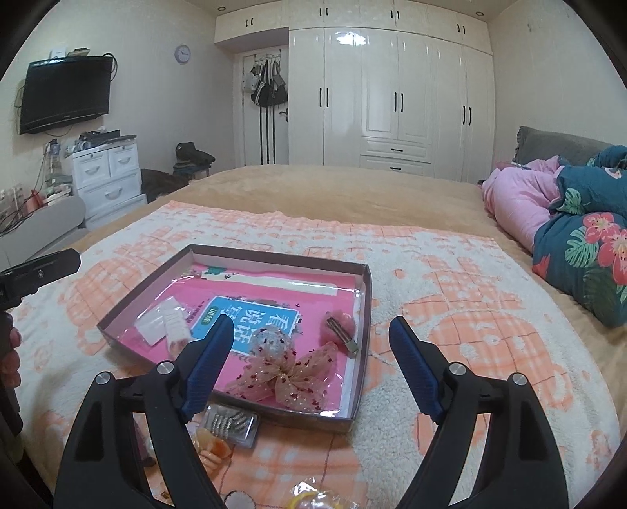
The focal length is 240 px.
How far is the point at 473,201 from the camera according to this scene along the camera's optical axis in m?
0.972

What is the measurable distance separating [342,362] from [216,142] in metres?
3.188

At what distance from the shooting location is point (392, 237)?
1.665 ft

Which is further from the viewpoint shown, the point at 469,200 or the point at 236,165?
the point at 236,165

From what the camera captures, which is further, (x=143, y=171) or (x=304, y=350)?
(x=143, y=171)

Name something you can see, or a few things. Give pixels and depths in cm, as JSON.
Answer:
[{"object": "pink pompom clip", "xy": [343, 327], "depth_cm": 24.4}, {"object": "shallow brown box", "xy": [363, 345], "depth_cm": 22.3}, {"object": "sheer pink bow", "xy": [290, 378], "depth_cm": 18.8}]

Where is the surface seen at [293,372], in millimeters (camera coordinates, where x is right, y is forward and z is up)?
(-16, 194, -101)

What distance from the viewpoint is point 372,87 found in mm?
2020

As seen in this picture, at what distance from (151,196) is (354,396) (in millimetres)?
1827

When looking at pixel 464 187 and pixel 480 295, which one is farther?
pixel 464 187

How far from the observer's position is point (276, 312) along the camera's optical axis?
0.296 m

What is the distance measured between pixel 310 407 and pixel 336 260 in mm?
220

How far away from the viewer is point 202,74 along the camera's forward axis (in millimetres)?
2011

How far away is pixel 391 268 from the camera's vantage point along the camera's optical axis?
1.282 ft

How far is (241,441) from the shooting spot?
0.139m

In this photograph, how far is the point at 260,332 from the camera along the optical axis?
224 millimetres

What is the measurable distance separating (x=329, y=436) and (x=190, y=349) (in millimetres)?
150

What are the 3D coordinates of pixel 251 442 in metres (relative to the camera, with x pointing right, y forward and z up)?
(-0.047, 0.144, -0.146)
